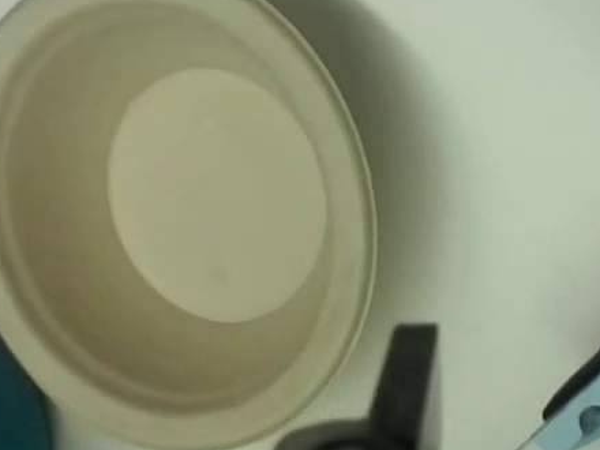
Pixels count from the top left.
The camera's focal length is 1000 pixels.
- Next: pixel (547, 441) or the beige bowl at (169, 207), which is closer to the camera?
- pixel (547, 441)
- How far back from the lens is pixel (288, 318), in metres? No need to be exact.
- 0.35 m
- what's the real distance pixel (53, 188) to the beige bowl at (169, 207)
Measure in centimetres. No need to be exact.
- 4 cm
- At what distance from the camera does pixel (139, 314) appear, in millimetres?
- 376 mm
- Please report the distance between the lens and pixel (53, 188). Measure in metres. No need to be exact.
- 0.38 m
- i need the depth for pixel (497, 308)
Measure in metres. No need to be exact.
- 0.32 m
